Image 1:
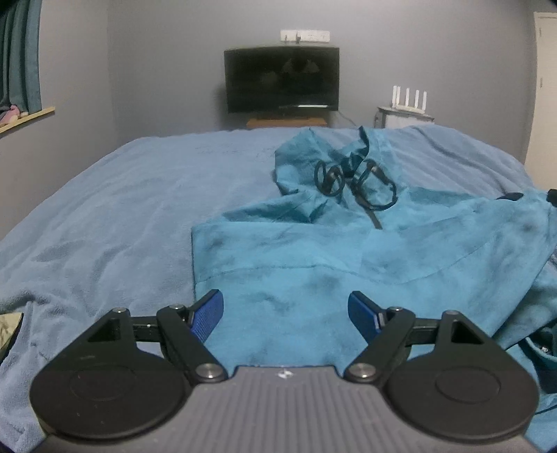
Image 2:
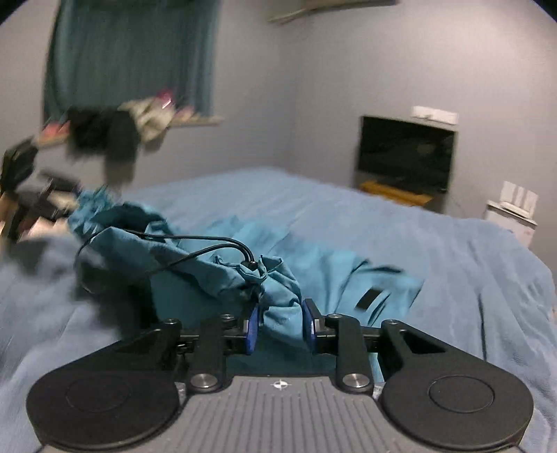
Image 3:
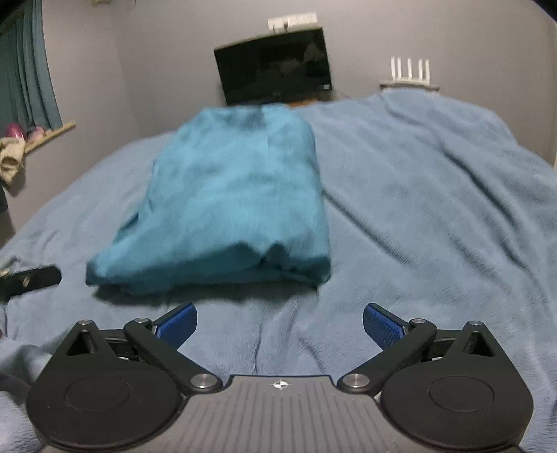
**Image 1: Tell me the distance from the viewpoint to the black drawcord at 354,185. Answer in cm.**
45.7cm

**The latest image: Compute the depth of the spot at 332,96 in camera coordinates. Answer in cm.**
169.4cm

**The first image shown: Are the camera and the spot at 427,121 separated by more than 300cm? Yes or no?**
no

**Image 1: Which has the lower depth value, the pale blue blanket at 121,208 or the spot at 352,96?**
the pale blue blanket at 121,208

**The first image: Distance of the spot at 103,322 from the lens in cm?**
7.8cm

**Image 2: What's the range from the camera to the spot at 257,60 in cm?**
213.4cm

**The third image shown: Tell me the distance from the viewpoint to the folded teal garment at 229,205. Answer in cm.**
29.3cm

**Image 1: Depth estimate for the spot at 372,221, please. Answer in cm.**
40.7cm

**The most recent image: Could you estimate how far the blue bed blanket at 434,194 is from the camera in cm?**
35.1cm

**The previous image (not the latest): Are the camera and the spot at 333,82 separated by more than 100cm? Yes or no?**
yes

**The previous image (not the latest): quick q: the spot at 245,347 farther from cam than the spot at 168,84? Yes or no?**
no

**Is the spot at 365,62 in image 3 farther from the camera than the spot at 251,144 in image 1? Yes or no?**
yes

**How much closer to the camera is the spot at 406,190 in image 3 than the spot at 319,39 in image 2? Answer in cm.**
157.8cm

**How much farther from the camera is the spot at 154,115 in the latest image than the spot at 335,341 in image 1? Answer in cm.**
177.5cm

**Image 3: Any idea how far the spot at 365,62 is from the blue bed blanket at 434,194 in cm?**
168.3cm

